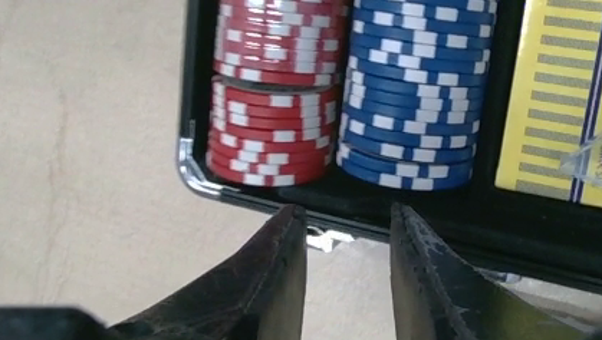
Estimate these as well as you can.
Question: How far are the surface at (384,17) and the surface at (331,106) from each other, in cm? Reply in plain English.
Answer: The 3D distance between the surface at (384,17) and the surface at (331,106) comes to 3.6 centimeters.

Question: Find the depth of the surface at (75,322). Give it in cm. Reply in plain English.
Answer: The surface at (75,322) lies at roughly 3.6 centimeters from the camera.

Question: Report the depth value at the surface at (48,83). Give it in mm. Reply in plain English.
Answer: The surface at (48,83) sits 273 millimeters from the camera.

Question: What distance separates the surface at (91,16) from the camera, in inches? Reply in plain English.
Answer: The surface at (91,16) appears at a camera distance of 10.1 inches.

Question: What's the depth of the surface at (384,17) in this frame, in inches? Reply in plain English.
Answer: From the viewpoint of this photo, the surface at (384,17) is 6.3 inches away.

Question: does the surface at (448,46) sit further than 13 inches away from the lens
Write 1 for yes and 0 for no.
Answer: 0

